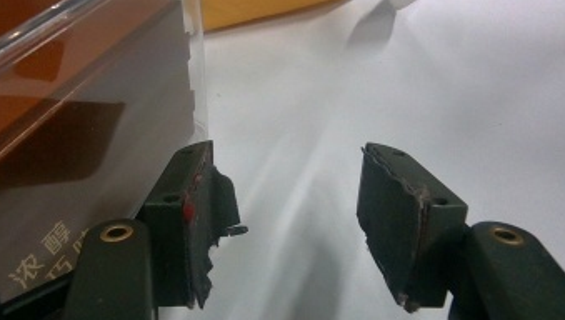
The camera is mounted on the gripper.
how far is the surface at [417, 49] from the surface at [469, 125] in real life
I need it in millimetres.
57

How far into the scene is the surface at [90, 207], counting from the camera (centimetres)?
8.9

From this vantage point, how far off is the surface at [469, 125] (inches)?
6.6

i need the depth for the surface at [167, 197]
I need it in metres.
0.068

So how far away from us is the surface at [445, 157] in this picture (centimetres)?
15.5

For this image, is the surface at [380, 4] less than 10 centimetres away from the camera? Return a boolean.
False

